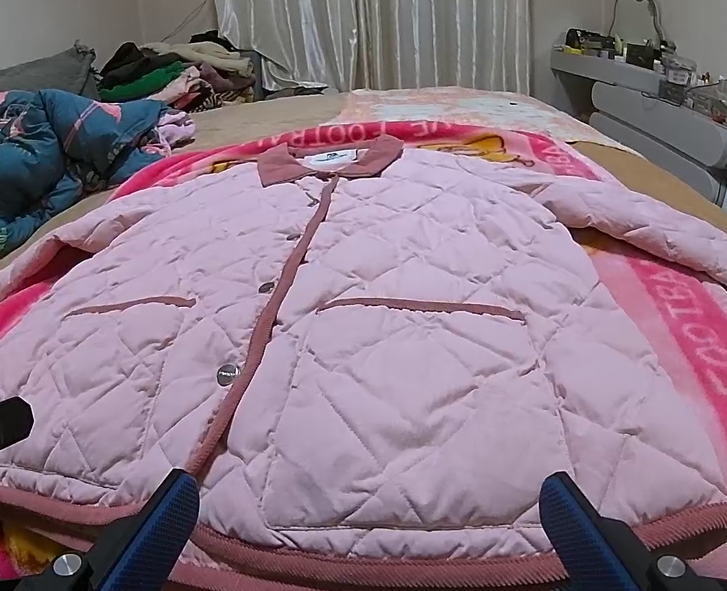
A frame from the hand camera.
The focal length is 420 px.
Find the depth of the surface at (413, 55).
The depth is 252.7cm.

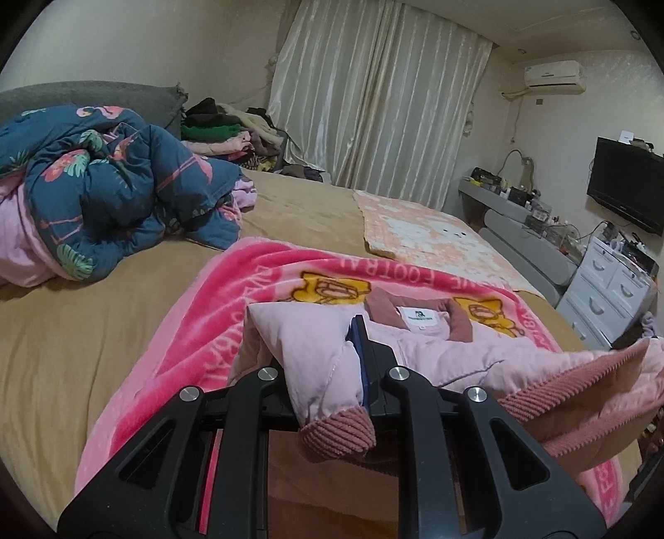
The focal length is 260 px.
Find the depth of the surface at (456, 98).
The depth is 210.4cm.

